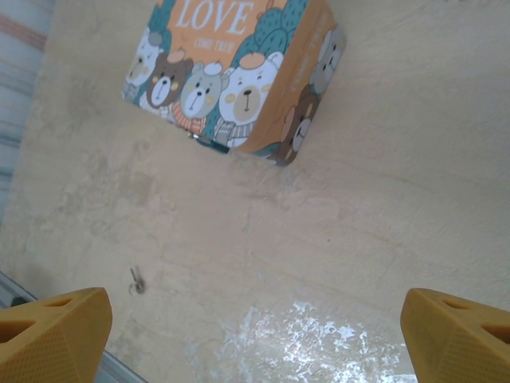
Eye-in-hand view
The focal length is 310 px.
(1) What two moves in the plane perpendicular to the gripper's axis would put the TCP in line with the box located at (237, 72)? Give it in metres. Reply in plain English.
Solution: To line the gripper up with the box located at (237, 72) in its own frame, it should move 0.015 m to the left and 0.051 m up.
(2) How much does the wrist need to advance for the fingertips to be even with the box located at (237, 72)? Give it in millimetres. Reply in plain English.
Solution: Counting only the direction the gripper points, the box located at (237, 72) is ahead of the jaw tips by 171 mm.
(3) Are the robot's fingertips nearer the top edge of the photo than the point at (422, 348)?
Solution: Yes.
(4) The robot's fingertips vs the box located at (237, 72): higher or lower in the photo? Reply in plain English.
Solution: In the photo, the robot's fingertips appear lower than the box located at (237, 72).
